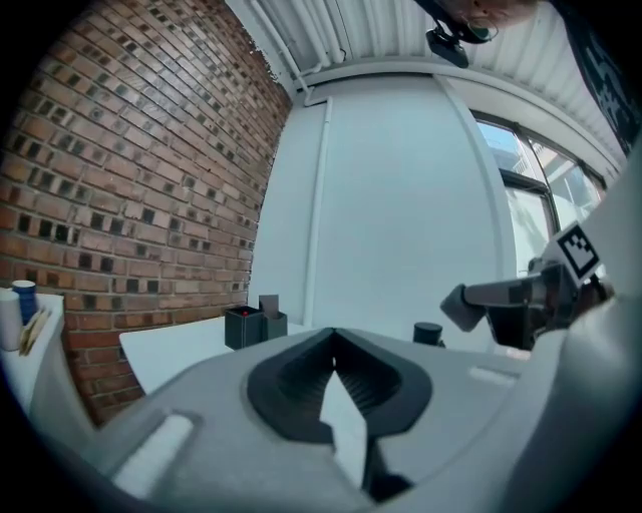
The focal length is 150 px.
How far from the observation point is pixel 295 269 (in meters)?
0.72

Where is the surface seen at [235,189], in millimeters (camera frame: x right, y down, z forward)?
(-458, -320, 658)

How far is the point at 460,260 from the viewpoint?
0.50m

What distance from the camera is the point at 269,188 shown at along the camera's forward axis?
0.86 metres

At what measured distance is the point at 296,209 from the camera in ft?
2.53

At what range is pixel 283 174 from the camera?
0.84 metres

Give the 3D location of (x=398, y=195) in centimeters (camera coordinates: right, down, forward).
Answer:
(32.8, -26.2, 62.4)

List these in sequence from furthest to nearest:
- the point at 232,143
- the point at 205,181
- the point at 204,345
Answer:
1. the point at 232,143
2. the point at 205,181
3. the point at 204,345

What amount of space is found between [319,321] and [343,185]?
66.1 cm

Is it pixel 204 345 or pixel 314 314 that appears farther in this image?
pixel 314 314

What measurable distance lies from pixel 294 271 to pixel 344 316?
0.31 meters

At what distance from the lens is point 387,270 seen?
0.60 metres

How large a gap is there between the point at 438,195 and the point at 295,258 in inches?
28.90

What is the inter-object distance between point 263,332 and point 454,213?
0.87m

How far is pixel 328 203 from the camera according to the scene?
724mm

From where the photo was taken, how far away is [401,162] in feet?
2.10

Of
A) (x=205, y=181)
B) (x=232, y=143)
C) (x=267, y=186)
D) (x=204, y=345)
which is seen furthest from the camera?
(x=267, y=186)

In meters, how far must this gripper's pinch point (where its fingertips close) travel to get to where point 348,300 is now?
0.54

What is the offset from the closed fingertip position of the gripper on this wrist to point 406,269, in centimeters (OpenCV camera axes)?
(32.0, 1.1, 46.3)

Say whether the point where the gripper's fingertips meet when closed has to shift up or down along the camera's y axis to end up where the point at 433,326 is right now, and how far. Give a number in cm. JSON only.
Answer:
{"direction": "down", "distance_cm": 3.2}

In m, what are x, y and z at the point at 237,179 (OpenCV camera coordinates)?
(-0.454, -0.375, 0.657)

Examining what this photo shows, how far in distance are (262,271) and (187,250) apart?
383 mm

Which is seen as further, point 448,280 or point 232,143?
point 232,143

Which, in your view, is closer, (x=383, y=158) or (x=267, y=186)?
(x=383, y=158)

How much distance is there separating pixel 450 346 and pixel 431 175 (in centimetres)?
76.5

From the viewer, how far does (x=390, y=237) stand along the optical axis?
61.2cm

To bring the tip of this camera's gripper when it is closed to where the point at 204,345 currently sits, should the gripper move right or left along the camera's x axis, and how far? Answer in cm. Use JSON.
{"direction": "left", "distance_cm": 35.8}
